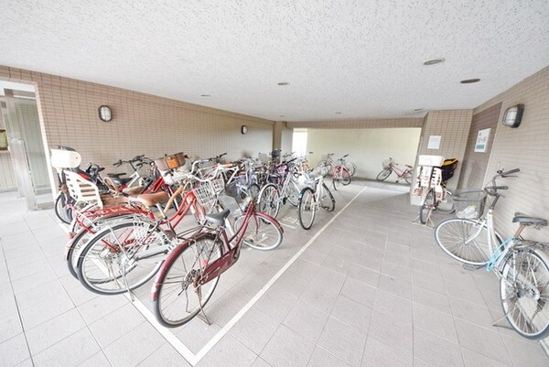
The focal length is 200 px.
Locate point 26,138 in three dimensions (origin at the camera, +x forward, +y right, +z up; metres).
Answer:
(3.32, -4.20, 0.76)

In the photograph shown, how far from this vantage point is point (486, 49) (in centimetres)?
163

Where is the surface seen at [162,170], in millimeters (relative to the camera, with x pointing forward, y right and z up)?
(2566, -1471, 168)

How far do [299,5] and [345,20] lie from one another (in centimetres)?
35

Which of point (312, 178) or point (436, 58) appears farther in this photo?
point (312, 178)

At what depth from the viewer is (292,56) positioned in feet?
6.29

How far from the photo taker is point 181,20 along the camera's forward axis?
1.41 meters

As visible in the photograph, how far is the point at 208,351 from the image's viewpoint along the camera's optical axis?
1.27m

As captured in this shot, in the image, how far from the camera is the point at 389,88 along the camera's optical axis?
285 centimetres

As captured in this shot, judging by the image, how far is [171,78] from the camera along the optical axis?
2.77 meters

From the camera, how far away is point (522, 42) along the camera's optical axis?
59.6 inches

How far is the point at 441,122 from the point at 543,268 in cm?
395

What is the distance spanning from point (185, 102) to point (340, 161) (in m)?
5.88

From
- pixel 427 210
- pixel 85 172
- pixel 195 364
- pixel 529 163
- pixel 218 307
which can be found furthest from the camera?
pixel 427 210

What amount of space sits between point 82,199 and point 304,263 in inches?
99.7

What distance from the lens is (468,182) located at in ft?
12.8

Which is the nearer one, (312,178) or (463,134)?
(312,178)

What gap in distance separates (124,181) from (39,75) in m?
1.75

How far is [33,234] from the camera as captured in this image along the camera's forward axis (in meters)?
2.58

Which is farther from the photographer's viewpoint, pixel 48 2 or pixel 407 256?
pixel 407 256

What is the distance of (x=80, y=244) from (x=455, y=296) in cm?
351

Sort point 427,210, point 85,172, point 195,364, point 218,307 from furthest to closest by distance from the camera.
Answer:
point 427,210 > point 85,172 > point 218,307 > point 195,364

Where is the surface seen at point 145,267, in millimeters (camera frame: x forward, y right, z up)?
(2047, -1345, -881)
